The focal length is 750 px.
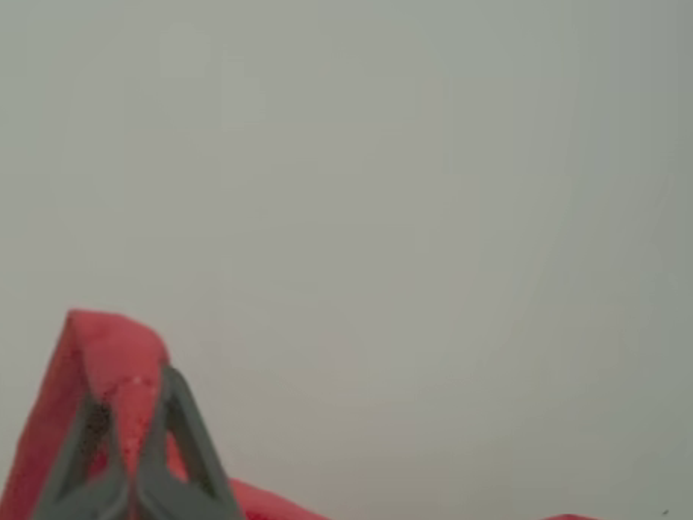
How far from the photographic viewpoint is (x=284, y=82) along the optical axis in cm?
34.1

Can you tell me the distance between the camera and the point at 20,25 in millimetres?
274

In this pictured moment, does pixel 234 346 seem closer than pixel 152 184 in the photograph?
No

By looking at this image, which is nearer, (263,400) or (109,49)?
(109,49)

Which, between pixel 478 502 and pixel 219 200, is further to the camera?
pixel 478 502

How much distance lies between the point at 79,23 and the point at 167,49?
0.126ft

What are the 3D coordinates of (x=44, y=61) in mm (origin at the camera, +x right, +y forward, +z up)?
(-118, 280, 81)

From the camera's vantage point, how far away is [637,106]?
48.3cm

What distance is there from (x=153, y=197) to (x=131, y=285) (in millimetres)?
40

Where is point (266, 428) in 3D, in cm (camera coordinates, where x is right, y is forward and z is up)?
(-4.0, 37.4, -8.4)

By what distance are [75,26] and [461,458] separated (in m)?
0.310

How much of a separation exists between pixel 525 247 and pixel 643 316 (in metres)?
0.107

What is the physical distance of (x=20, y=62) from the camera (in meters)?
0.275

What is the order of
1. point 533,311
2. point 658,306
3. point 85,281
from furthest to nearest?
point 658,306 > point 533,311 > point 85,281

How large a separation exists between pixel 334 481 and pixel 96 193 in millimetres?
204

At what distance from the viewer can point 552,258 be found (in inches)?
17.39

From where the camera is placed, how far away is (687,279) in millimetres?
512

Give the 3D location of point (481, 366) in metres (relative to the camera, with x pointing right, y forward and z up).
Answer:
(0.069, 0.435, -0.058)

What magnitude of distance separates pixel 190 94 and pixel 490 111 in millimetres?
157

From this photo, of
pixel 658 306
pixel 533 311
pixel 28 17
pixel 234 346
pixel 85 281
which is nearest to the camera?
pixel 28 17

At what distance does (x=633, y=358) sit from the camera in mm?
498

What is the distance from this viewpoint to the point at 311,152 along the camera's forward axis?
1.159 feet

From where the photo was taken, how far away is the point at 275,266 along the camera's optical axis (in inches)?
13.98
